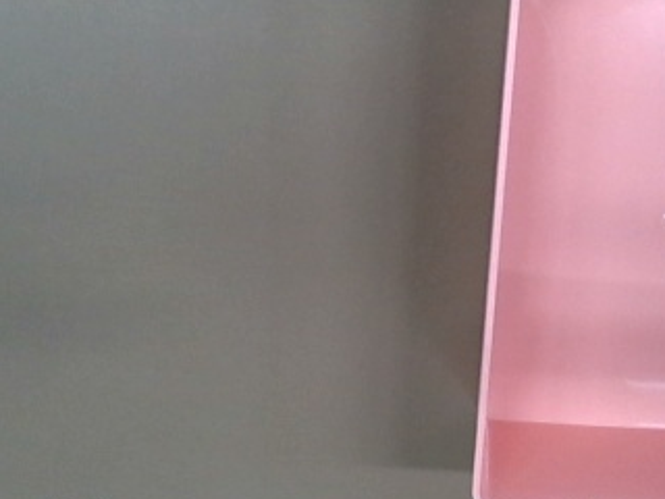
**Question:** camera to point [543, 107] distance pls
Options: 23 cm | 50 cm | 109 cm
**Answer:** 50 cm

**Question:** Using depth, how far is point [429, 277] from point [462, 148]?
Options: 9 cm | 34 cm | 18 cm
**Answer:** 9 cm

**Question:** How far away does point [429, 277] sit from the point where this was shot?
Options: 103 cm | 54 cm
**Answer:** 54 cm

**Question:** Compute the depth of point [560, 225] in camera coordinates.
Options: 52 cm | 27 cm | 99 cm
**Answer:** 52 cm

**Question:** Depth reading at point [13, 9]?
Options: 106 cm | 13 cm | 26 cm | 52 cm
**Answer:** 52 cm

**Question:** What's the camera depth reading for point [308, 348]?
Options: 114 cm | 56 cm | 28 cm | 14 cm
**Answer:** 56 cm

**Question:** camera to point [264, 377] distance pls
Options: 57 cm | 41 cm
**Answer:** 57 cm

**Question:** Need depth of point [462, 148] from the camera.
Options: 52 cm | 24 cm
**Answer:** 52 cm

